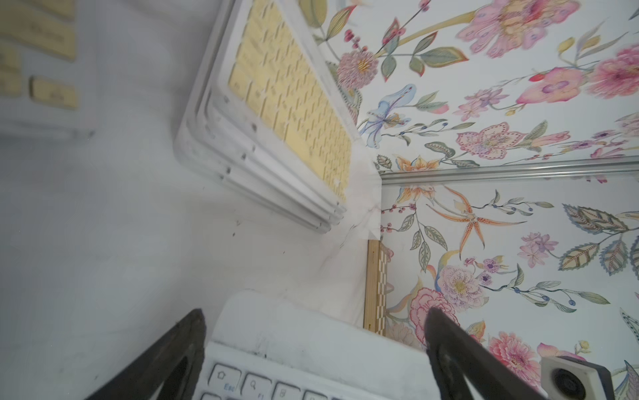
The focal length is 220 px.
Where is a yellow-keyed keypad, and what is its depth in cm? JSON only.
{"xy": [271, 81], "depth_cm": 18.0}
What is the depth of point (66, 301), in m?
0.101
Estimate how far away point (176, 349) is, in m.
0.075
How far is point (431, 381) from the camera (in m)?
0.106
